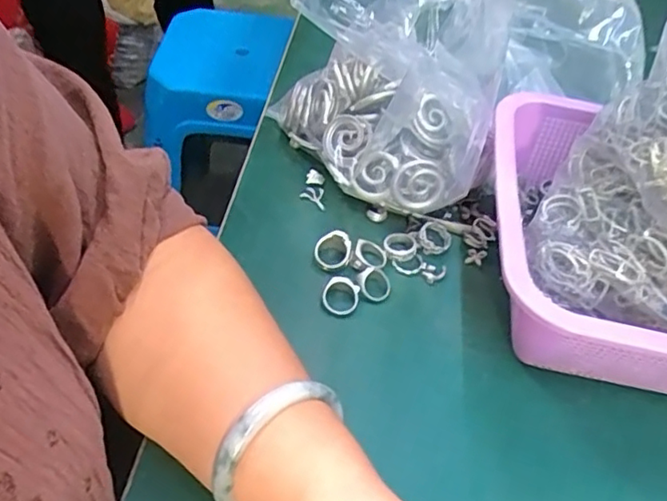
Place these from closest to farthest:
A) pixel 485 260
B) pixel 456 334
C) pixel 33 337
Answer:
pixel 33 337
pixel 456 334
pixel 485 260

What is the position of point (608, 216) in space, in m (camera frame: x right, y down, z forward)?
(0.160, -0.020, 0.351)

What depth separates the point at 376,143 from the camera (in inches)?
16.85

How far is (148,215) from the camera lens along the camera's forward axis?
28.9cm

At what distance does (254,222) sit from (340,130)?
0.303 ft

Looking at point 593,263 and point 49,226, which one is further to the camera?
point 593,263

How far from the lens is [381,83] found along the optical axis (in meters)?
0.440

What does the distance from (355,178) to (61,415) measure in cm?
26.5

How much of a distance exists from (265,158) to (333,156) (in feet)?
0.217

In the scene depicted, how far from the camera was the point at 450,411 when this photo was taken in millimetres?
349

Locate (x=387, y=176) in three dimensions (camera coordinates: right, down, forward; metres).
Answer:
(0.039, -0.053, 0.435)

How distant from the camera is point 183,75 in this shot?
102.1 cm

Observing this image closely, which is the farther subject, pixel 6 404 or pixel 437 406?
pixel 437 406

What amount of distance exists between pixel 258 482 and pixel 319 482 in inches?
1.10

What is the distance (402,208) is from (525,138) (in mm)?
113

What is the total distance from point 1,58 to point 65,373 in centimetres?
12.5

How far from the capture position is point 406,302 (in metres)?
0.400

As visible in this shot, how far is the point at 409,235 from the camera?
431 mm

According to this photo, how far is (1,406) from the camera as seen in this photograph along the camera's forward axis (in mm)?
201

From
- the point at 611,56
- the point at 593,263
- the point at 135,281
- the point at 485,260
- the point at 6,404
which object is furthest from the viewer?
the point at 611,56

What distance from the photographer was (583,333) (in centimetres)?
29.7

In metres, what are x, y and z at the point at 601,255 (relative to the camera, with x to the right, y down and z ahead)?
(0.152, 0.003, 0.341)

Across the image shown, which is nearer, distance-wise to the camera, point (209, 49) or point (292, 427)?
point (292, 427)
